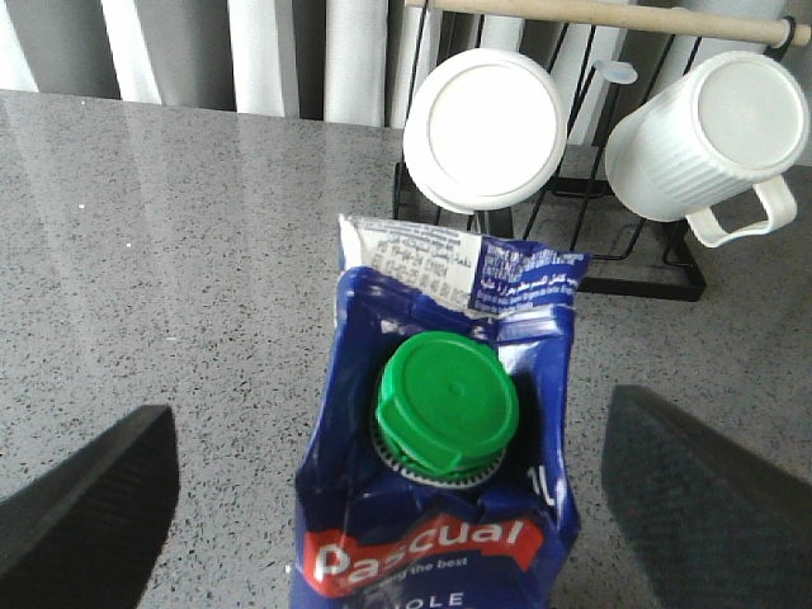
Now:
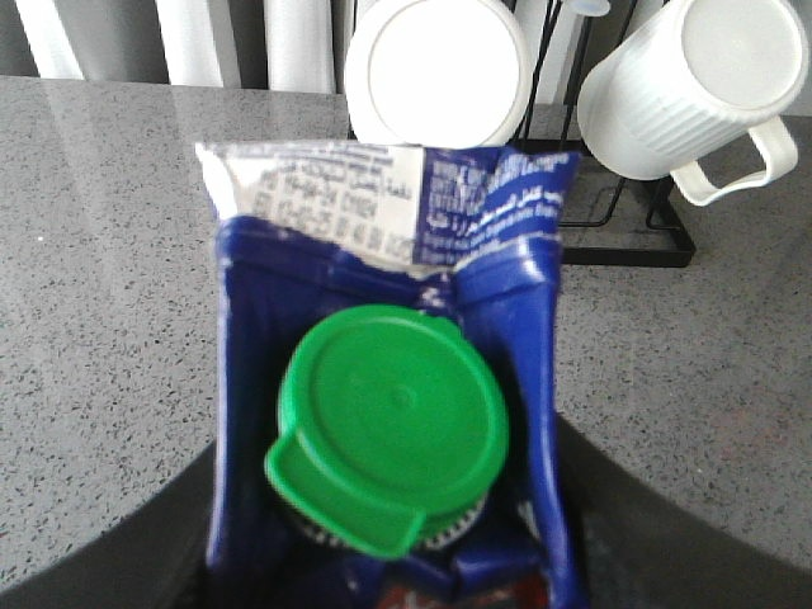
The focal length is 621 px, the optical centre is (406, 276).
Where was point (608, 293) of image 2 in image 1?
[625, 320]
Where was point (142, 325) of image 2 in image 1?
[218, 324]
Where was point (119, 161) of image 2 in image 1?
[195, 180]
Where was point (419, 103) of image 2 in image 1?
[470, 149]
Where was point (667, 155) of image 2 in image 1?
[683, 202]
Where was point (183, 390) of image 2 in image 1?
[253, 381]
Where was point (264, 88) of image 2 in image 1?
[320, 118]
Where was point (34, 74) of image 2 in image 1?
[118, 96]
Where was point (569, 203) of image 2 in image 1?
[592, 239]
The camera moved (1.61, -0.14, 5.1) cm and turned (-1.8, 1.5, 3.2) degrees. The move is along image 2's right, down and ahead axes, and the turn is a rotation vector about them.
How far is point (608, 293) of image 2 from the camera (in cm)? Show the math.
Match in image 1: (625, 320)
Lens distortion: small
With the camera's turn undone = (625, 320) rotated by (1.8, -1.5, -3.2) degrees = (608, 288)
Parallax in y = 288 - 293 = -5 px, too small to triangulate
Depth: about 39.0 cm
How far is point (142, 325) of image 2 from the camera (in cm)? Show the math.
Match in image 1: (218, 324)
Lens distortion: small
With the camera's turn undone = (218, 324) rotated by (1.8, -1.5, -3.2) degrees = (203, 316)
Parallax in x = 203 - 142 = 61 px
Pixels from centre = 203 - 406 = -203 px
Depth = (focal length * move right - pixels from centre * move ahead) / parallax = (621 * 1.61 - (-203) * 5.1) / 61 = (999.81 - (-1035.3)) / 61 = 2035.11 / 61 = 33.4 cm
